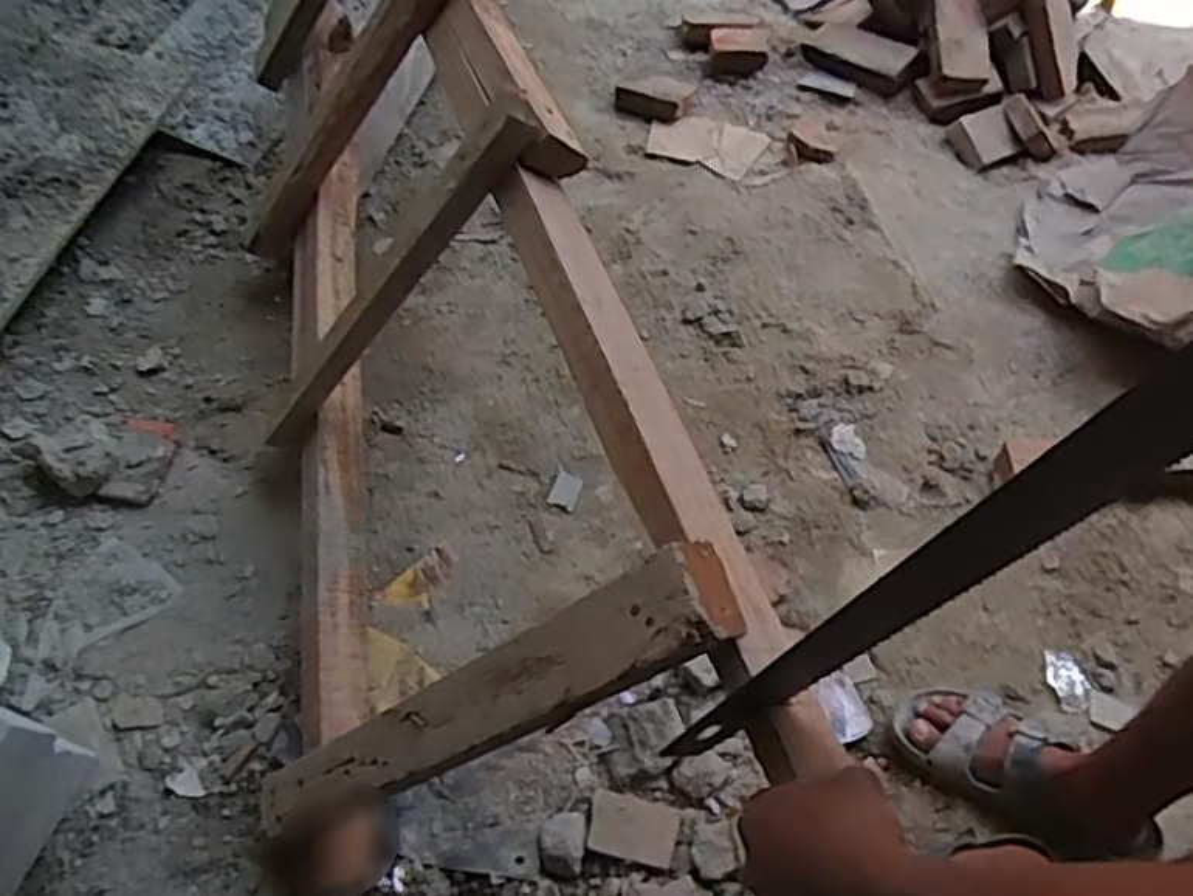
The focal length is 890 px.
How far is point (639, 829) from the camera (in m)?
0.893
